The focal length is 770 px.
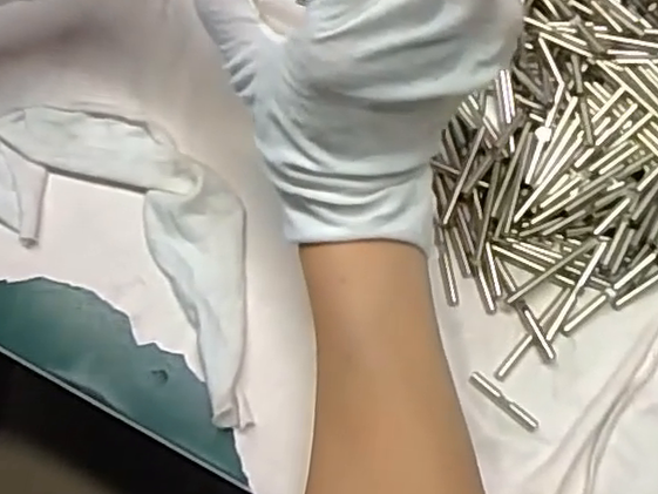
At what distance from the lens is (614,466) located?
31.3 centimetres

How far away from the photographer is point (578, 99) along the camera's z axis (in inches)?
14.20

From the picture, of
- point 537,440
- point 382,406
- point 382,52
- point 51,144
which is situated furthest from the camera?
point 51,144

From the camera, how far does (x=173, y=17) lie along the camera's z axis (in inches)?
15.84

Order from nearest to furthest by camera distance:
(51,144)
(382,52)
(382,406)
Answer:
(382,52)
(382,406)
(51,144)

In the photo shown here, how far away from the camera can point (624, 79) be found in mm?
363

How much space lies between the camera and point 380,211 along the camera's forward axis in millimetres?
281

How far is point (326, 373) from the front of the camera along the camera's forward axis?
27.9 cm

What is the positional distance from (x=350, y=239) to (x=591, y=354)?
13.2cm

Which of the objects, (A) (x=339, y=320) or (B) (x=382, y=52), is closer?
(B) (x=382, y=52)

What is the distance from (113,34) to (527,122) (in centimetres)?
21.3

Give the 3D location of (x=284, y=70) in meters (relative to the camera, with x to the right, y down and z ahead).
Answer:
(-0.015, -0.059, 0.258)

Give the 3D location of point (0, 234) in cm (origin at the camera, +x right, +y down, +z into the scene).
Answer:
(-14.7, -0.6, 35.8)

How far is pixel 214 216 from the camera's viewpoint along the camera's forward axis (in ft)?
1.168

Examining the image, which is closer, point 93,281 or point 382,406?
point 382,406

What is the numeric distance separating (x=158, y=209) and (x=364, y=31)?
0.511ft

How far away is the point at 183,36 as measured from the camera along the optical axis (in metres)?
0.399

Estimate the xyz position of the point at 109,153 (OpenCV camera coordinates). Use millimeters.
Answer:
(-102, -44, 368)

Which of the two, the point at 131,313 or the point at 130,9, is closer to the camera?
the point at 131,313

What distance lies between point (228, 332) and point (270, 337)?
0.060ft

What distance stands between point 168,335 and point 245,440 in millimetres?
57

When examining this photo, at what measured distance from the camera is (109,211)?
0.363 meters

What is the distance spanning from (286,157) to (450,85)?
64 mm
